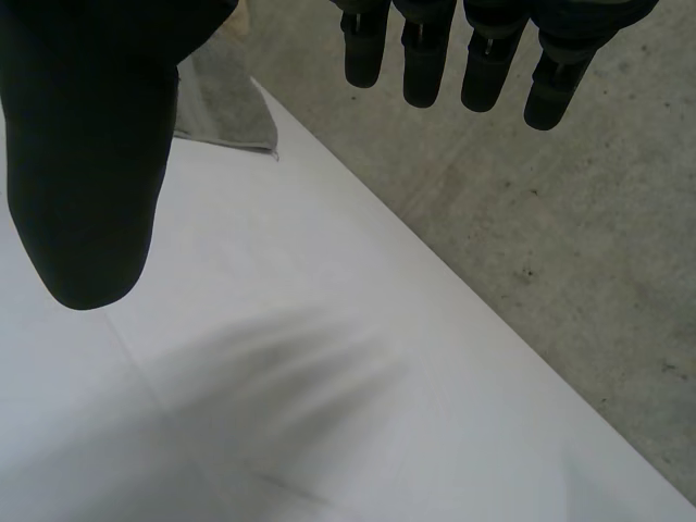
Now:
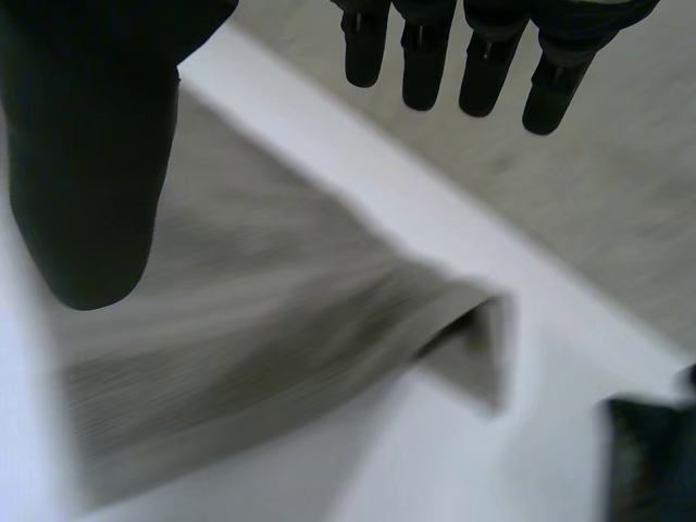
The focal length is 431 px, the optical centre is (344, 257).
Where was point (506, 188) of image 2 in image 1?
[532, 299]
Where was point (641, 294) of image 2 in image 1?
[663, 430]
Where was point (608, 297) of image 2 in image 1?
[628, 428]
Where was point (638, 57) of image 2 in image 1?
[671, 199]
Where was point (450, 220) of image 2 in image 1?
[478, 322]
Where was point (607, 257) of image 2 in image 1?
[629, 385]
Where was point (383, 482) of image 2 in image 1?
out of view
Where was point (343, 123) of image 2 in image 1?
[381, 211]
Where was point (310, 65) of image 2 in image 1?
[356, 154]
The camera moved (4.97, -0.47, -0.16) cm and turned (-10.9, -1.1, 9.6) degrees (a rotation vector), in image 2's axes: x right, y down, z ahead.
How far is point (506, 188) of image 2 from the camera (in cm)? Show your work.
Match in image 1: (532, 299)
Lens distortion: small
Without the rotation = (532, 299) rotated by (10.9, 1.1, -9.6) degrees = (541, 184)
Shift in x = 541 - 506 = 35 px
Pixels from centre = 541 - 344 = 197 px
Depth = (focal length · move right - pixels from centre · move ahead) / shift = (431 · 4.97 - 197 · (-0.16)) / 35 = (2142.07 - (-31.52)) / 35 = 2173.59 / 35 = 62.1 cm
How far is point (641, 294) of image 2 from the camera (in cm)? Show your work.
Match in image 1: (663, 430)
Lens distortion: small
Without the rotation = (663, 430) rotated by (10.9, 1.1, -9.6) degrees = (678, 289)
Shift in x = 678 - 641 = 37 px
Pixels from centre = 678 - 344 = 334 px
Depth = (focal length · move right - pixels from centre · move ahead) / shift = (431 · 4.97 - 334 · (-0.16)) / 37 = (2142.07 - (-53.44)) / 37 = 2195.51 / 37 = 59.3 cm
